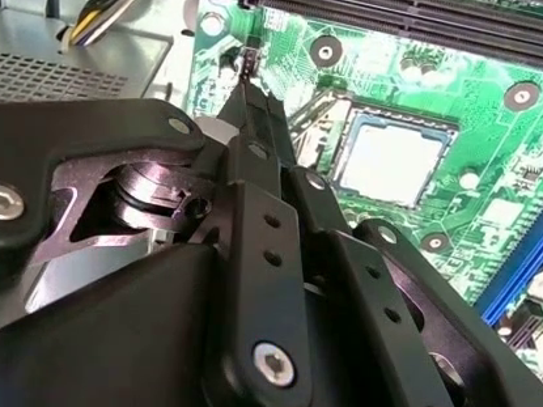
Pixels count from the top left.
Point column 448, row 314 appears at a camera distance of 0.115 m.
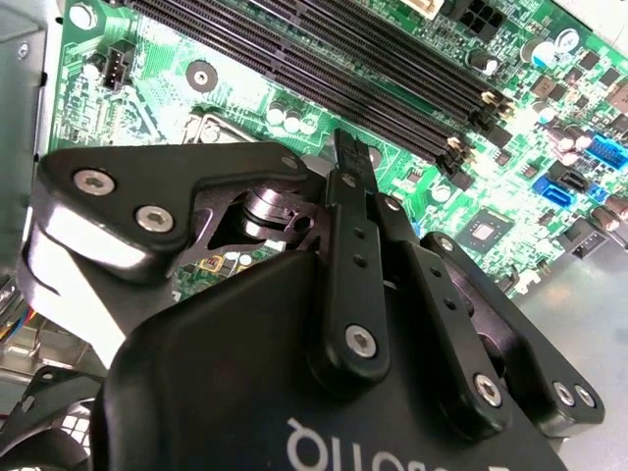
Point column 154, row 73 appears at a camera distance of 0.148 m.
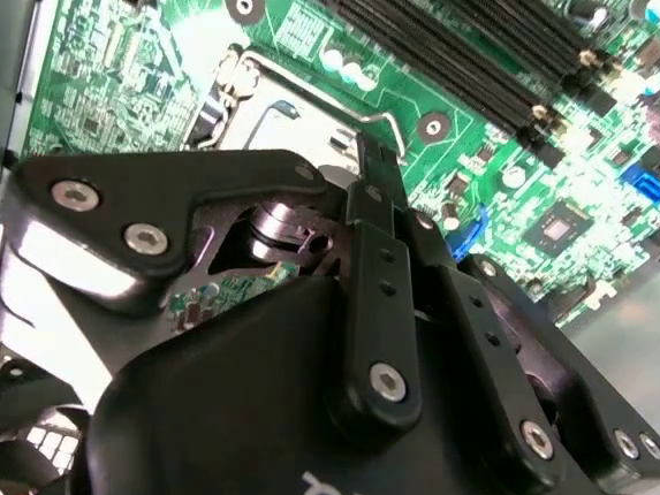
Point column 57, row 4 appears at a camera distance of 0.142 m.
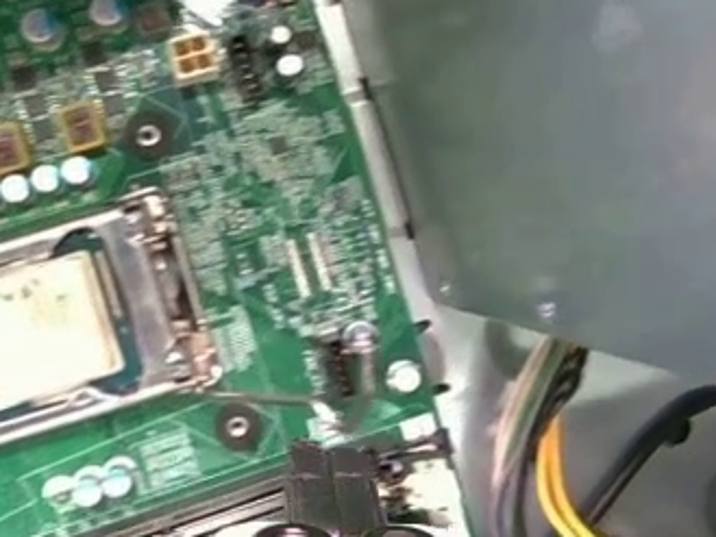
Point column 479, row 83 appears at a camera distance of 0.154 m.
